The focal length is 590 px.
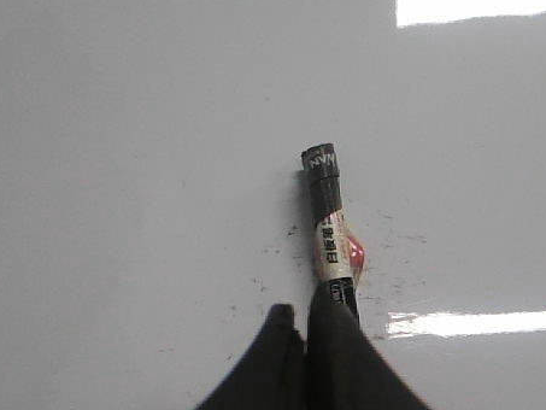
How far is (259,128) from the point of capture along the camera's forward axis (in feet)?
1.255

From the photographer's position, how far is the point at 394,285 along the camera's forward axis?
0.347 metres

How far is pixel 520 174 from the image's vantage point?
0.355m

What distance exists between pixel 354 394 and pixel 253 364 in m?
0.019

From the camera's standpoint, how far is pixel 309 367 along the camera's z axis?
115mm

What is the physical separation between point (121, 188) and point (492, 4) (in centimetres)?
27.0

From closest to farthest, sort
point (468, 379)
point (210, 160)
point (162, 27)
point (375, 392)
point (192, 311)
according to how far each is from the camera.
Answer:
point (375, 392), point (468, 379), point (192, 311), point (210, 160), point (162, 27)

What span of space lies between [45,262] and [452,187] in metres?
0.255

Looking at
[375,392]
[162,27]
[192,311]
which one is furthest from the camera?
[162,27]

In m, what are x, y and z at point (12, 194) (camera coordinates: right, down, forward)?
(-0.164, -0.006, 0.390)

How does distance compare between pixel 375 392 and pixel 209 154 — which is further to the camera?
pixel 209 154

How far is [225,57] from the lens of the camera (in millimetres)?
398

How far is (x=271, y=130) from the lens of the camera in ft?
1.250

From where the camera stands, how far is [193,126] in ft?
1.273

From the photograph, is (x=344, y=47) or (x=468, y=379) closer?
(x=468, y=379)

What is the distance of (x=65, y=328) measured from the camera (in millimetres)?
364

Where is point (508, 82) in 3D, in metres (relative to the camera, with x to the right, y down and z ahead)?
(0.150, -0.078, 0.371)

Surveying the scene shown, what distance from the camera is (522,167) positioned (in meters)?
0.355

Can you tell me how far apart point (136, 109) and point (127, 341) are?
0.488ft

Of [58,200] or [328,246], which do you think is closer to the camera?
[328,246]

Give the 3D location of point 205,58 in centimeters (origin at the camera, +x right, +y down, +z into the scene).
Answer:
(-4.5, -9.7, 39.9)

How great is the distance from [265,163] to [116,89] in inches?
4.44

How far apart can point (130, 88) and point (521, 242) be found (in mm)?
267
